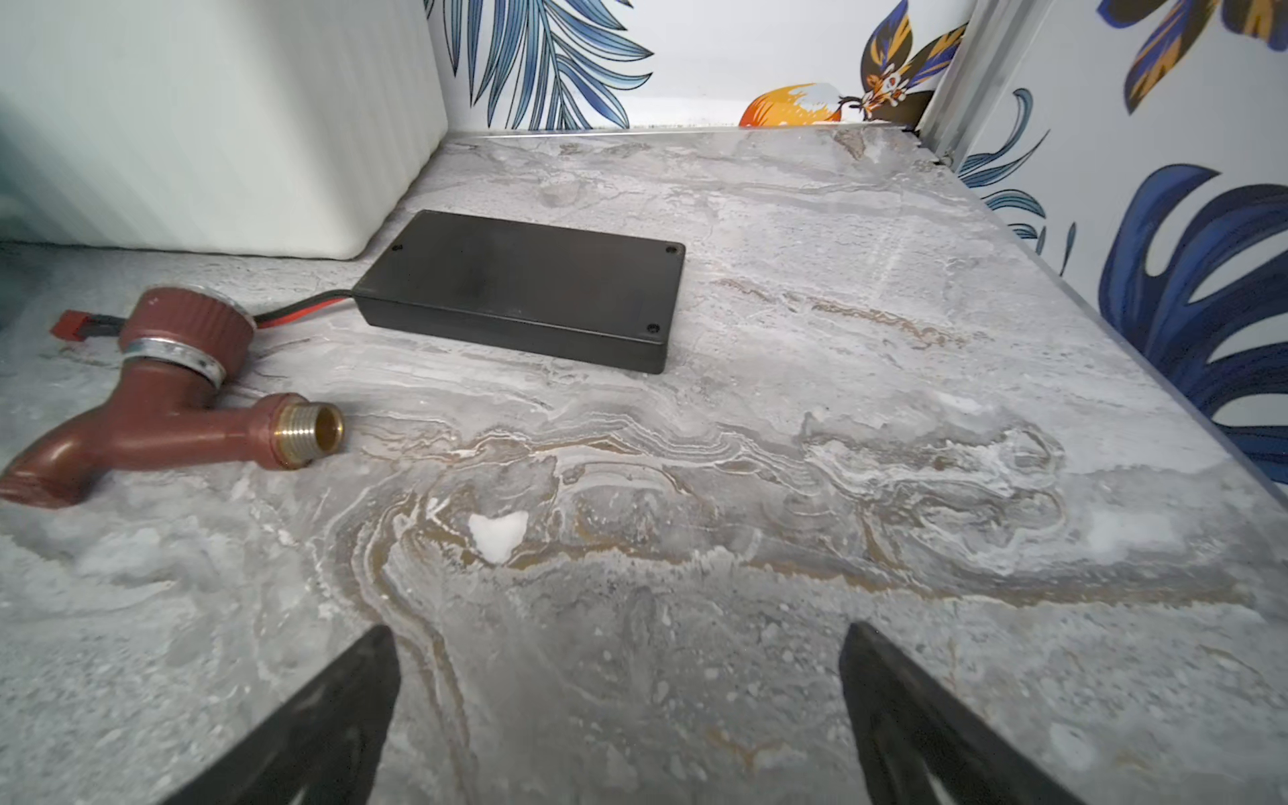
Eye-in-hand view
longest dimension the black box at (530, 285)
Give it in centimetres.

about 14.2 cm

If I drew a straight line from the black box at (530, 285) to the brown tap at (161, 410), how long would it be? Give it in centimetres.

about 14.5 cm

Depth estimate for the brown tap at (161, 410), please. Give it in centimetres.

about 16.7 cm

